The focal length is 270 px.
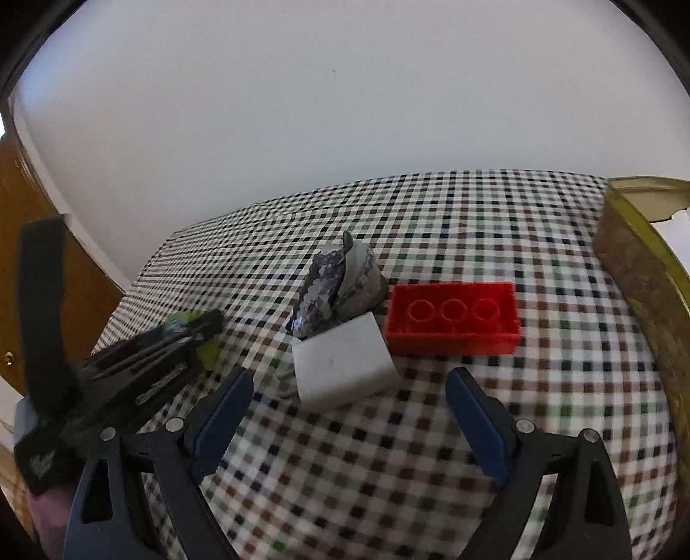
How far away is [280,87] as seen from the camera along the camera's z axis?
21.2 cm

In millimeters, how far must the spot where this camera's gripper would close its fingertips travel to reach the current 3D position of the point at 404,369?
28

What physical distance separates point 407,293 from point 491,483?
4.14 inches

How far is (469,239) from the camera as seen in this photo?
17.4 centimetres

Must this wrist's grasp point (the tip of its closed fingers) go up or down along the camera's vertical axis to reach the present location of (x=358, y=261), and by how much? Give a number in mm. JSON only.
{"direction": "up", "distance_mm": 56}

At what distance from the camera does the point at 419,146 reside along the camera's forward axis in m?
0.24

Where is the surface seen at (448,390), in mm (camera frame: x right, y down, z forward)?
(43, 40, 103)

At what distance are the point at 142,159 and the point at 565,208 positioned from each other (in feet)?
1.98

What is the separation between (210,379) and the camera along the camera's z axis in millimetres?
175

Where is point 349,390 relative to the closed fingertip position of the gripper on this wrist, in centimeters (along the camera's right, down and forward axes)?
(-0.1, 0.7, -0.8)

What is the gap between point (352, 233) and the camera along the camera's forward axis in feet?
0.75

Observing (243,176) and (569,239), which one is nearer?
(569,239)

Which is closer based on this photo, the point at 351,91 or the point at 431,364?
the point at 431,364

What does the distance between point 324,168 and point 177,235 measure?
36.4 centimetres

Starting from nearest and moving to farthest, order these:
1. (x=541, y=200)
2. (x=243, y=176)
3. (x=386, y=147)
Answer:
(x=541, y=200) < (x=386, y=147) < (x=243, y=176)

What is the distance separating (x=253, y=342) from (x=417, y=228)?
152mm

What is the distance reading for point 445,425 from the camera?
0.11m

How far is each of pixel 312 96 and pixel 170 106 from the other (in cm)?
22.3

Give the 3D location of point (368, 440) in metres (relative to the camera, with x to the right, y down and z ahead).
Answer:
(0.010, 0.069, 0.114)

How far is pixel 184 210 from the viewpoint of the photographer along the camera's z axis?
41.8 cm

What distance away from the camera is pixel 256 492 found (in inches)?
4.34

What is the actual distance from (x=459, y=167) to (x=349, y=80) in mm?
144

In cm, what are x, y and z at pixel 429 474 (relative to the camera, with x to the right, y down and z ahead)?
(3.5, 7.7, 9.4)

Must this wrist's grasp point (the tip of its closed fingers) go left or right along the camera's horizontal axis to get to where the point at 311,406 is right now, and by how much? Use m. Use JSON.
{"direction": "left", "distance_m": 0.020}

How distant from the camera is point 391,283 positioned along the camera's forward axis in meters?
0.17

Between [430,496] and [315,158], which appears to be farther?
[315,158]

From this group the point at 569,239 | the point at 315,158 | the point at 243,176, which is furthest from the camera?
the point at 243,176
